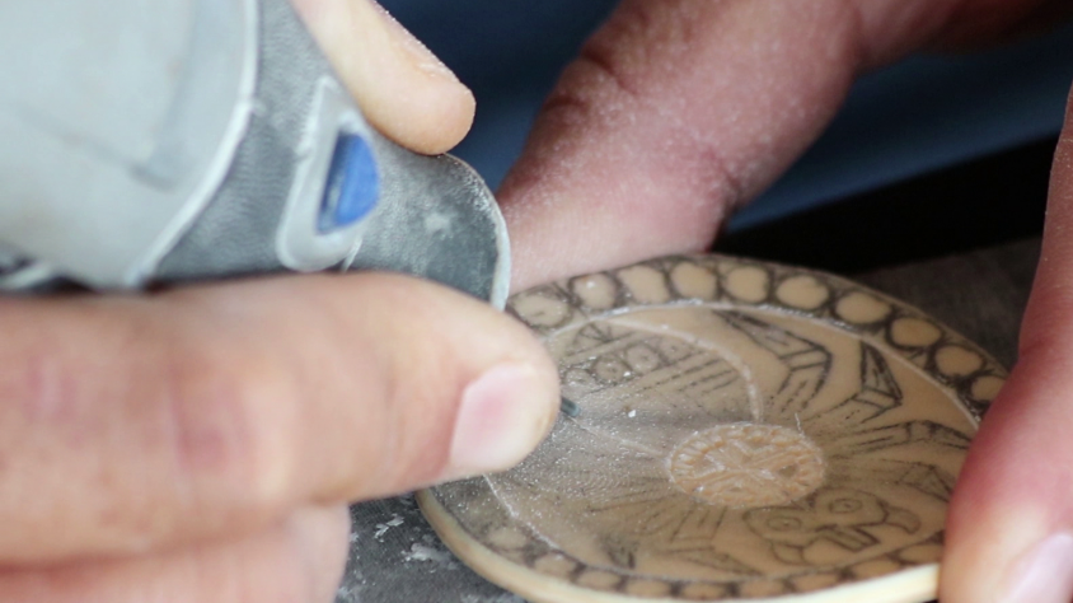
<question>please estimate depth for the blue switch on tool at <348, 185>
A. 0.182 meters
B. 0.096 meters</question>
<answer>A.</answer>
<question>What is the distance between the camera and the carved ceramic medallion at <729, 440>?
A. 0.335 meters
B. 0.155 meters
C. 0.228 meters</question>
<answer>C.</answer>
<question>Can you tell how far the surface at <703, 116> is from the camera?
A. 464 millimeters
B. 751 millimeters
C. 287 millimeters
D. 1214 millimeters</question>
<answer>C.</answer>
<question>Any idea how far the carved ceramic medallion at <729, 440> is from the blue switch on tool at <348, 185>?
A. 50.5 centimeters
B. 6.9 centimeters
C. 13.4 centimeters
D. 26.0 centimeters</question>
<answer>B.</answer>
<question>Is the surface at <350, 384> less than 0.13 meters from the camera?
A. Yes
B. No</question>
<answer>B.</answer>
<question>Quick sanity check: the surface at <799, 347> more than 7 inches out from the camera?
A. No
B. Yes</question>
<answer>B.</answer>
